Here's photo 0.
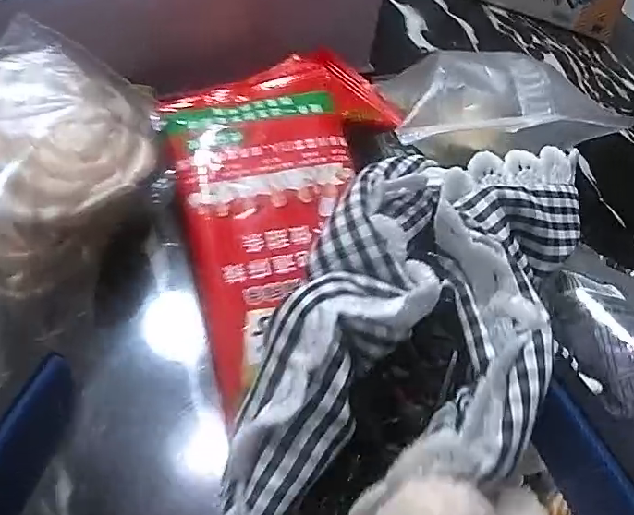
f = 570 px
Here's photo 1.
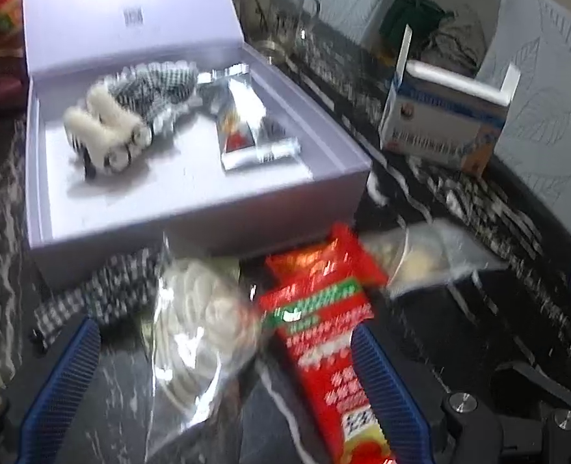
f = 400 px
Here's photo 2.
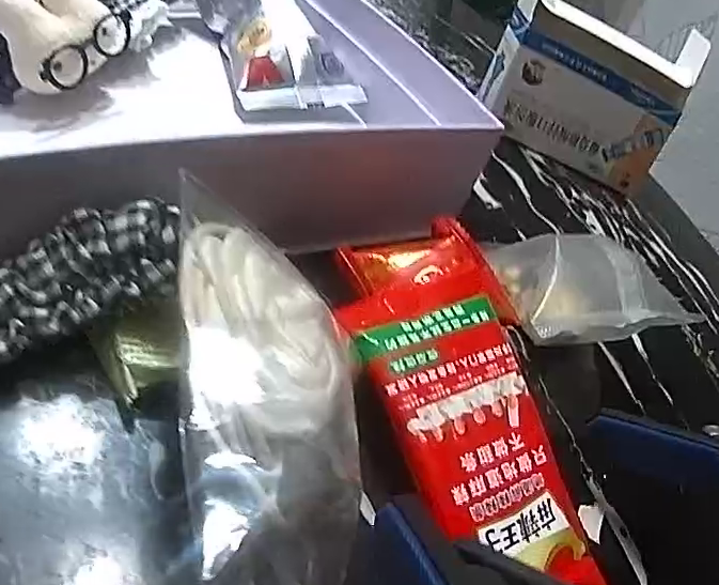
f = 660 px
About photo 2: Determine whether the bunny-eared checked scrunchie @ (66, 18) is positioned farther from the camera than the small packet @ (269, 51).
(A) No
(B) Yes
A
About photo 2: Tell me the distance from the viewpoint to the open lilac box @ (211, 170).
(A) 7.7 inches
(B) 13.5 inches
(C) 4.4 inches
A
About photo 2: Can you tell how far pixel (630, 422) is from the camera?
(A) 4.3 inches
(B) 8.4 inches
B
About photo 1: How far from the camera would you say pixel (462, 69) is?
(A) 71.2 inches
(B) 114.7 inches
A
